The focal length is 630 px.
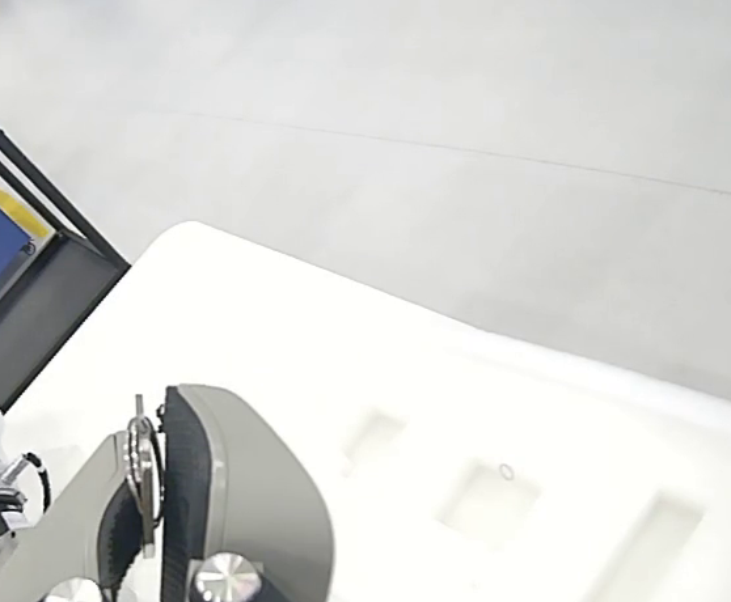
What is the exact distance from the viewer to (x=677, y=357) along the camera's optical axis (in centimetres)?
111.4

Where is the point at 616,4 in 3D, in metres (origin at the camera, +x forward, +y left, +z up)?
(1.708, -0.536, 0.647)

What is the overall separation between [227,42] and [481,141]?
1.369 metres

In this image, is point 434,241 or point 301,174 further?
point 301,174

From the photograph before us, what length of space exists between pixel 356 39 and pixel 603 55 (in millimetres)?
766

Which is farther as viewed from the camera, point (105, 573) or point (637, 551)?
point (637, 551)

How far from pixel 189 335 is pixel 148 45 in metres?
2.683

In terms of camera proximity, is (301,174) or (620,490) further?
(301,174)

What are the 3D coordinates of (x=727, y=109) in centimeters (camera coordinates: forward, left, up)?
(139.3, -63.3, 33.4)

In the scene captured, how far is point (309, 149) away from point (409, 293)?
661 mm

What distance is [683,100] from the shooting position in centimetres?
144.6

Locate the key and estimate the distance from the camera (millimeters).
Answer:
[136,456], 104 millimeters

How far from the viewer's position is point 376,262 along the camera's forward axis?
1492 millimetres

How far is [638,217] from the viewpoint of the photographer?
1.311 meters

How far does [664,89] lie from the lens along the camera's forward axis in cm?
148.3

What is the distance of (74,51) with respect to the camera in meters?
3.352

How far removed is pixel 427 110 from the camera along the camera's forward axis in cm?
175.2

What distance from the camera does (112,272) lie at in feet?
3.737
